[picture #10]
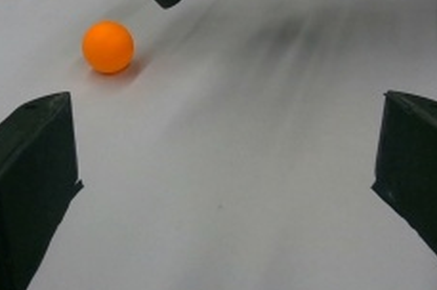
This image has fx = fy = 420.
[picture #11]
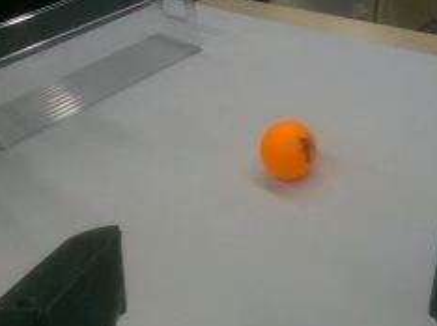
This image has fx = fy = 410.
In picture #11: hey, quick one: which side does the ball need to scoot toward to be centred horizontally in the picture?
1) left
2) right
1
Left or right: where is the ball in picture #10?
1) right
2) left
2
